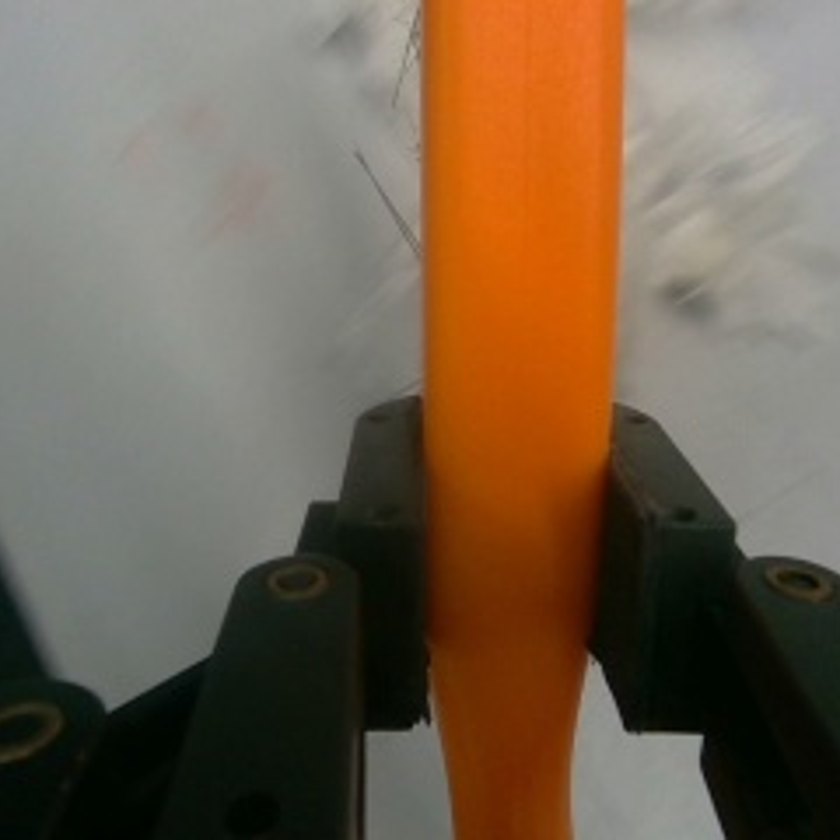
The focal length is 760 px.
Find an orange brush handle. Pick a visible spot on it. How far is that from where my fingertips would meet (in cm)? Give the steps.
Where the fingertips would meet: pixel (492, 463), depth ≈ 11.2 cm
Orange brush handle: pixel (523, 57), depth ≈ 7.8 cm
Ahead = object depth - fingertip depth = 7.8 - 11.2 = -3.4 cm
Right of the fingertips ≈ 0.1 cm
Down from the fingertips ≈ -4.4 cm
Distance = √(ahead² + right² + down²) = √((-3.4)² + 0.1² + (-4.4)²) = 5.6 cm
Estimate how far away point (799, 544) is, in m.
0.20
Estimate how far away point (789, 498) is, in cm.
19.9
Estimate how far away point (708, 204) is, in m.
0.22
